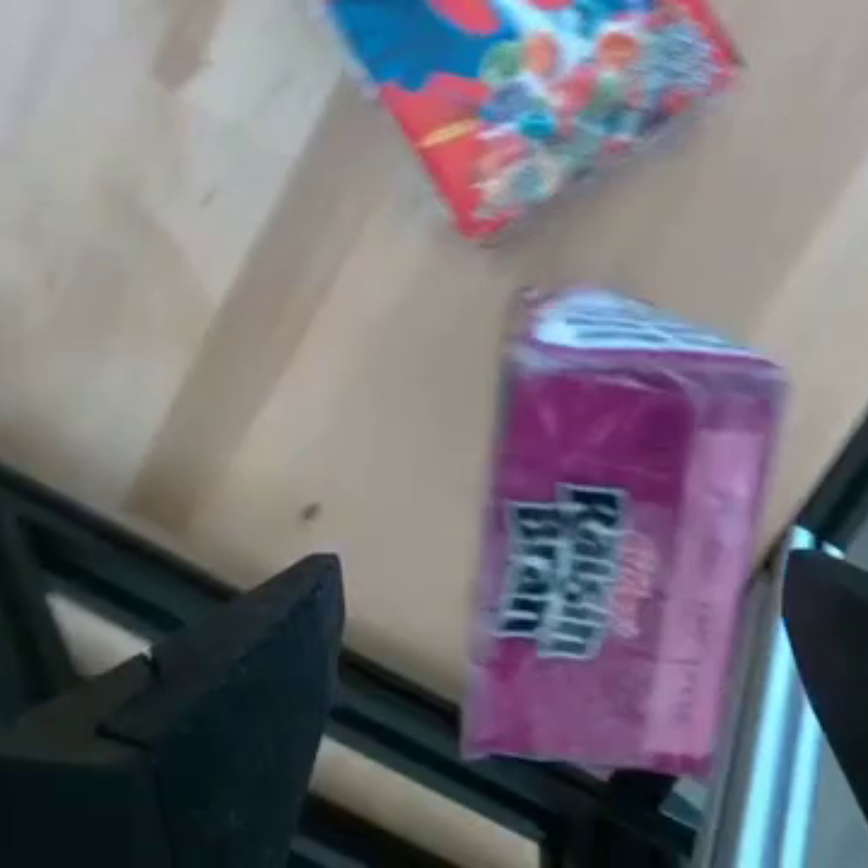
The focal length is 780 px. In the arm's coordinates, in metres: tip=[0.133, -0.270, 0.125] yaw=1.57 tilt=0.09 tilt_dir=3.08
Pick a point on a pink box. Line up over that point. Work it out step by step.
Pink box: pixel (620, 555)
Going straight down, the gripper lands at: (552, 551)
Error right in the image: about 0.010 m
Error up in the image: about -0.001 m
Image right, in the arm's axes = (cos(yaw), sin(yaw)) = (cos(1.57), sin(1.57)) = (0.001, 1.000)
Image up, in the arm's axes = (-sin(yaw), cos(yaw)) = (-1.000, 0.001)
Move = error right * image right + error up * image up = 0.010 * (0.001, 1.000) + (-0.001) * (-1.000, 0.001) = (0.001, 0.010) m
Goal = tip + move = (0.133, -0.270) + (0.001, 0.010) = (0.134, -0.260) m
Length of the move = sqrt(0.001^2 + 0.010^2) = 0.010 m
Lined up to begin with (within 0.02 m)? 0.010 < 0.02, so yes
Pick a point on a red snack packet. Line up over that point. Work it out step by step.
Red snack packet: pixel (531, 88)
Going straight down, the gripper lands at: (552, 551)
Error right in the image: about 0.001 m
Error up in the image: about 0.079 m
Image right, in the arm's axes = (cos(yaw), sin(yaw)) = (cos(1.57), sin(1.57)) = (0.001, 1.000)
Image up, in the arm's axes = (-sin(yaw), cos(yaw)) = (-1.000, 0.001)
Move = error right * image right + error up * image up = 0.001 * (0.001, 1.000) + 0.079 * (-1.000, 0.001) = (-0.079, 0.001) m
Goal = tip + move = (0.133, -0.270) + (-0.079, 0.001) = (0.054, -0.269) m
Length of the move = sqrt((-0.079)^2 + 0.001^2) = 0.079 m
Lined up to begin with (within 0.02 m)? 0.079 >= 0.02, so no
